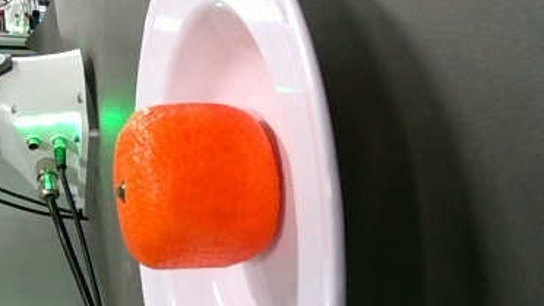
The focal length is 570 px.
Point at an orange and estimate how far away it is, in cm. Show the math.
Location: (198, 172)
Endpoints: (116, 186), (280, 186)
Span in pixels = 280 − 116 = 164 px
Physical span ≈ 6.0 cm
Depth = focal length × physical span / span in pixels = 570 × 6.0 / 164 = 20.9 cm
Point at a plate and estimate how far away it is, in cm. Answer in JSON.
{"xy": [227, 37], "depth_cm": 21.7}
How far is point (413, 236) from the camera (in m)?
0.16
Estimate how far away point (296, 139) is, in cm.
13.0
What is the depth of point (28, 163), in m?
0.71
